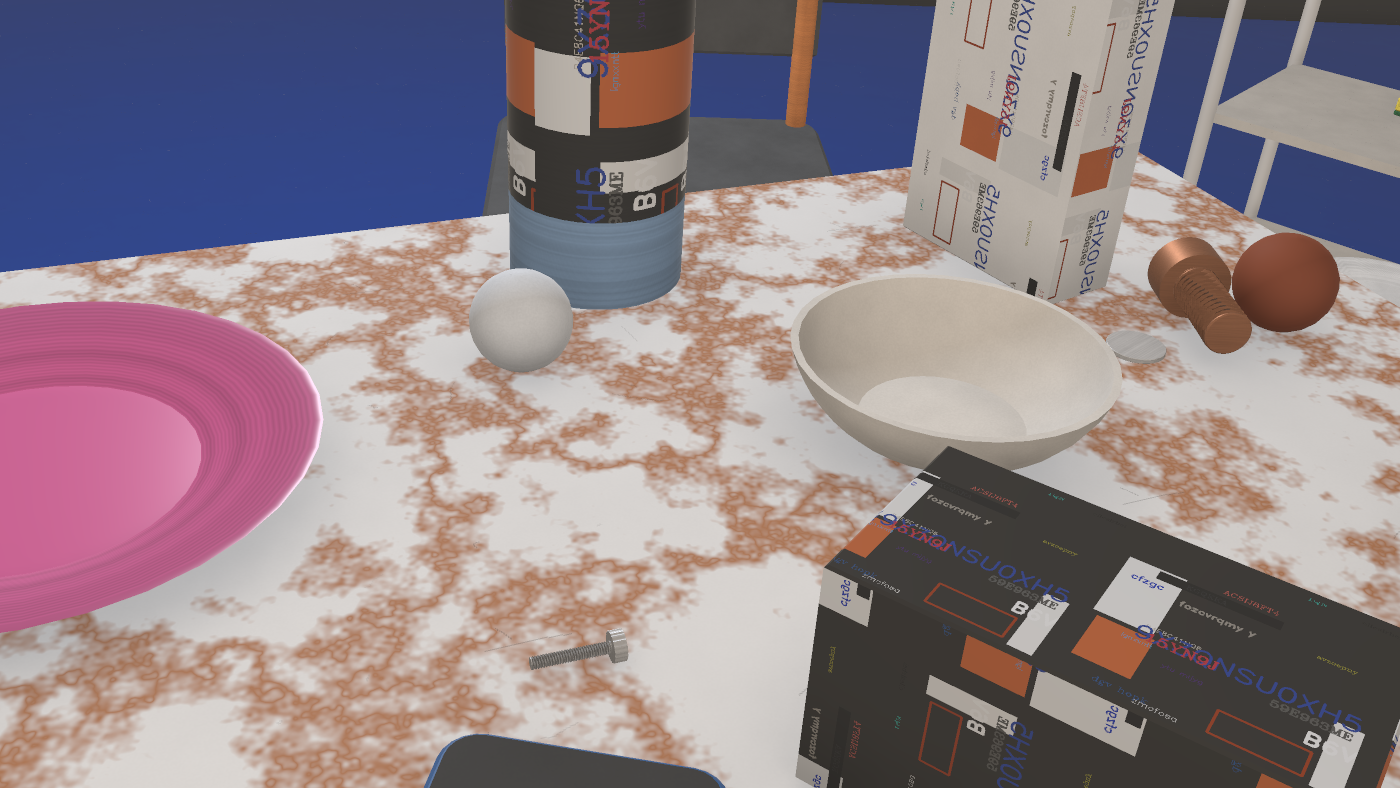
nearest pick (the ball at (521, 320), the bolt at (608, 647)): bolt
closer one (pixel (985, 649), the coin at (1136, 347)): pixel (985, 649)
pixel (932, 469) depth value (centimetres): 36
